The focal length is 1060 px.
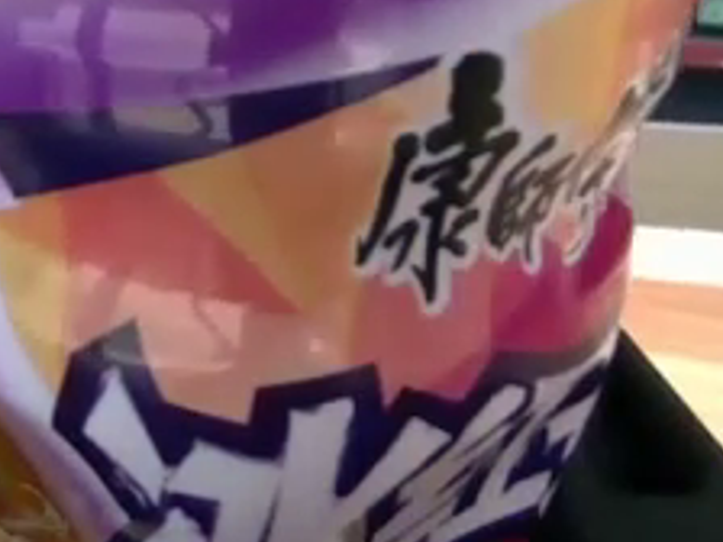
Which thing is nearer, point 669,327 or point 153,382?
point 153,382

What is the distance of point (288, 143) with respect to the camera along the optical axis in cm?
6.2

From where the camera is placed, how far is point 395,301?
0.228 feet

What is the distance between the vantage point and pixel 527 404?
3.13 inches

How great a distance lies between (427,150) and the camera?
6.5 cm

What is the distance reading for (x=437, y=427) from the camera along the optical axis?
0.249ft

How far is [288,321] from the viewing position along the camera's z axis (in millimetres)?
67

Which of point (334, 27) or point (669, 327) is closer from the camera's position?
point (334, 27)

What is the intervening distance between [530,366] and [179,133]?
3.1cm

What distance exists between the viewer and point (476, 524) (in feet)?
0.275

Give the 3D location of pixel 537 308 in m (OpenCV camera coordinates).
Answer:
(0.011, 0.002, 0.075)

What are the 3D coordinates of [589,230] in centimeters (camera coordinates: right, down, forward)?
(1.5, -0.3, 7.6)

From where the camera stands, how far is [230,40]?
5.8 cm

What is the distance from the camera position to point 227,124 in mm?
60

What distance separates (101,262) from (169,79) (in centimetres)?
1.3

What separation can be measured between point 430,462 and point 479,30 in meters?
0.031

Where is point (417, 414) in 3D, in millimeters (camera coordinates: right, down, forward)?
(3, 10, 74)

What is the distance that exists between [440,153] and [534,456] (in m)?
0.029

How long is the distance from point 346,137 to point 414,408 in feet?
0.068
